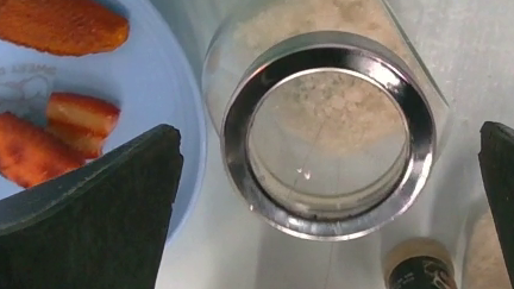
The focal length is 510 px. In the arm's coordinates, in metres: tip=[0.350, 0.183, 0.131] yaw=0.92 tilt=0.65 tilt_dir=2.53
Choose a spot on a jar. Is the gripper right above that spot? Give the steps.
Jar: at (325, 102)
Going straight down, the gripper lands at: (331, 118)
Offset right in the picture ≈ -0.002 m
Offset up in the picture ≈ 0.006 m
Picture right, in the arm's axes = (cos(yaw), sin(yaw)) = (cos(0.92), sin(0.92)) = (0.606, 0.796)
Picture up, in the arm's axes = (-sin(yaw), cos(yaw)) = (-0.796, 0.606)
Move = offset right × picture right + offset up × picture up = -0.002 × (0.606, 0.796) + 0.006 × (-0.796, 0.606) = (-0.006, 0.002) m
Target = tip + move = (0.350, 0.183) + (-0.006, 0.002) = (0.344, 0.185) m
Distance to move = √((-0.006)² + 0.002²) = 0.006 m
Lined up (within 0.02 m)? 0.006 < 0.02, so yes
